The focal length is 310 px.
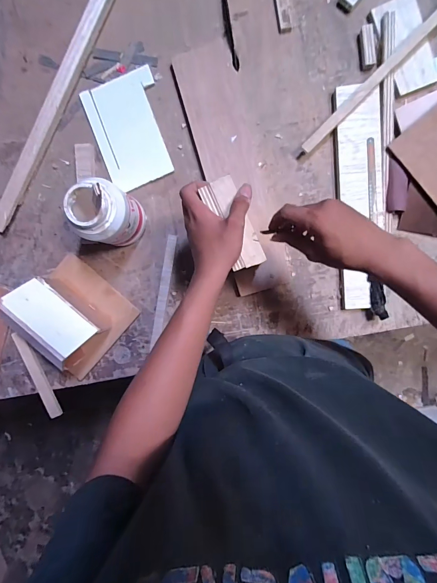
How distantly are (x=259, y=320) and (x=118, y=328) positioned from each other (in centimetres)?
28.3

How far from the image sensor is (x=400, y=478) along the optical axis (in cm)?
21.3

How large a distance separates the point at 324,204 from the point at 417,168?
31.3cm

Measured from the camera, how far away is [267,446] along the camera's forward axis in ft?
0.83

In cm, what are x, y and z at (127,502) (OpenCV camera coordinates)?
(-7.9, 18.3, 27.2)

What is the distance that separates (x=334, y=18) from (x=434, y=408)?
4.870 ft

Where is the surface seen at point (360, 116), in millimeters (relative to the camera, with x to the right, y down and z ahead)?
(257, -315, 565)

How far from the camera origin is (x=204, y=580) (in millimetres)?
171

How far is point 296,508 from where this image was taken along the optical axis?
199mm

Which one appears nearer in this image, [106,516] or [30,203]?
[106,516]

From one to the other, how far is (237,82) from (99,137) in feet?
0.93

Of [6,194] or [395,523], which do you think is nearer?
[395,523]

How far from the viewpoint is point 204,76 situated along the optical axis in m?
0.58

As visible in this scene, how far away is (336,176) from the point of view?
585 mm

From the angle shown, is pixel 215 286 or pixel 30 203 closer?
pixel 215 286

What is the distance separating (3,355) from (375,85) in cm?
87.9

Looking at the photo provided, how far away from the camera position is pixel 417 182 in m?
0.56

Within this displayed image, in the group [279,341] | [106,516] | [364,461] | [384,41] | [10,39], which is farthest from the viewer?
[10,39]

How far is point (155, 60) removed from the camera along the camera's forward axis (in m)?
0.60

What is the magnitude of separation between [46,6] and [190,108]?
35.0 cm

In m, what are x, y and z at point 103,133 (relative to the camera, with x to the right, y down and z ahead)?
(-0.223, -0.305, 0.606)

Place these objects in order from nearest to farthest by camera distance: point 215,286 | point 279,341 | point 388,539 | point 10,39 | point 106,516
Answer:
1. point 388,539
2. point 106,516
3. point 215,286
4. point 279,341
5. point 10,39

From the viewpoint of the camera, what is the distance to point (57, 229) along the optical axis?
62.8 centimetres
